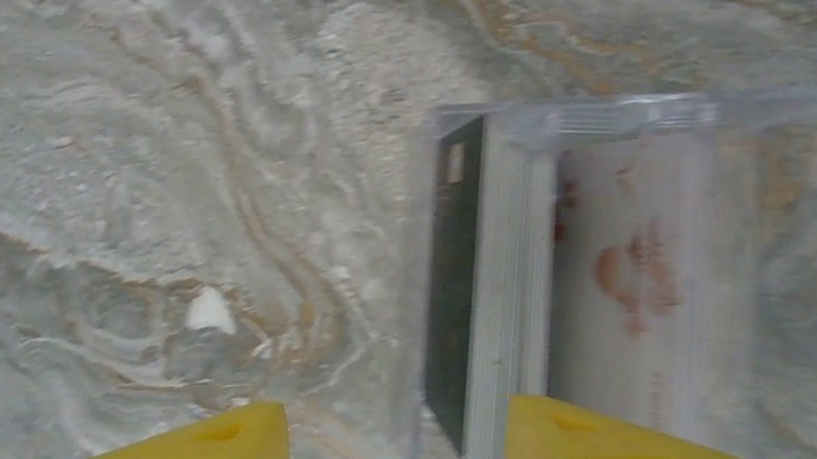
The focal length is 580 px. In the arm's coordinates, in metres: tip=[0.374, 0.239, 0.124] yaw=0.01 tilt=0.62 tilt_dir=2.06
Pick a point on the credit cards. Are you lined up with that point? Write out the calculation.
Credit cards: pixel (485, 296)
Where the gripper would land if lowered straight down: (460, 373)
Error right in the image ≈ 0.007 m
Error up in the image ≈ 0.018 m
Image right, in the arm's axes = (cos(yaw), sin(yaw)) = (cos(0.01), sin(0.01)) = (1.000, 0.010)
Image up, in the arm's axes = (-sin(yaw), cos(yaw)) = (-0.010, 1.000)
Move = error right · image right + error up · image up = 0.007 · (1.000, 0.010) + 0.018 · (-0.010, 1.000) = (0.007, 0.018) m
New position = tip + move = (0.374, 0.239) + (0.007, 0.018) = (0.381, 0.257) m
Distance to move = √(0.007² + 0.018²) = 0.019 m
Lined up (within 0.02 m)? 0.019 < 0.02, so yes
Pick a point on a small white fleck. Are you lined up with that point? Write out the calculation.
Small white fleck: pixel (208, 311)
Where the gripper would land if lowered straight down: (460, 373)
Error right in the image ≈ -0.111 m
Error up in the image ≈ 0.009 m
Image right, in the arm's axes = (cos(yaw), sin(yaw)) = (cos(0.01), sin(0.01)) = (1.000, 0.010)
Image up, in the arm's axes = (-sin(yaw), cos(yaw)) = (-0.010, 1.000)
Move = error right · image right + error up · image up = -0.111 · (1.000, 0.010) + 0.009 · (-0.010, 1.000) = (-0.111, 0.008) m
New position = tip + move = (0.374, 0.239) + (-0.111, 0.008) = (0.263, 0.247) m
Distance to move = √((-0.111)² + 0.008²) = 0.111 m
Lined up (within 0.02 m)? 0.111 ≥ 0.02, so no
